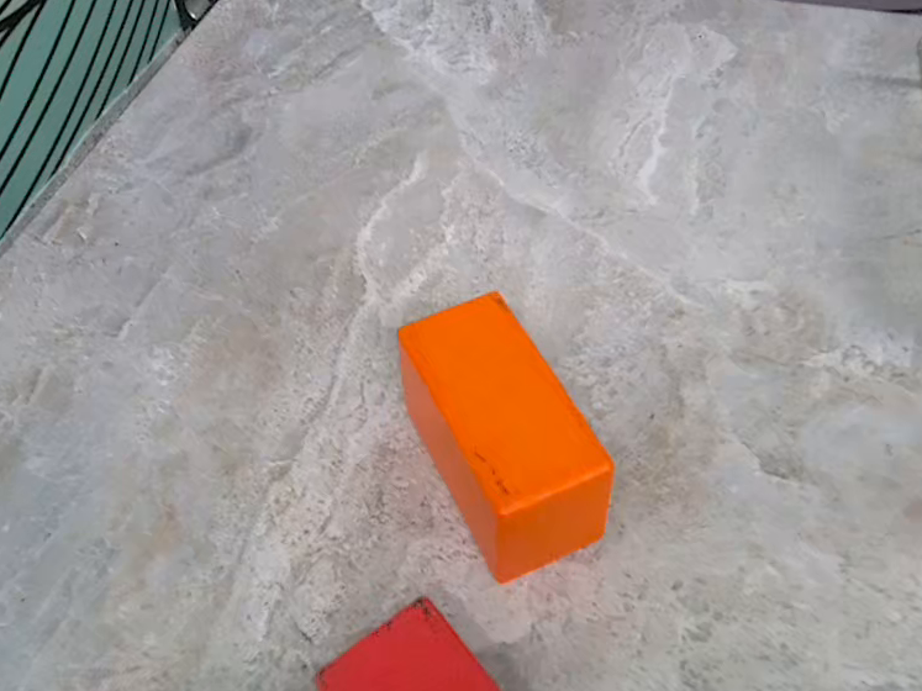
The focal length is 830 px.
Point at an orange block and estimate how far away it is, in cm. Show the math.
Location: (500, 426)
Edges: (443, 311), (570, 551)
Apparent span = √((570 - 443)² + (551 - 311)²) = 272 px
Real span ≈ 6.4 cm
Distance from the camera = focal length · real span / apparent span = 830 · 6.4 / 272 = 19.5 cm
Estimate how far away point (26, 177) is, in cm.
34.2
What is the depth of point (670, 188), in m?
0.285
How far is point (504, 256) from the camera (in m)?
0.270
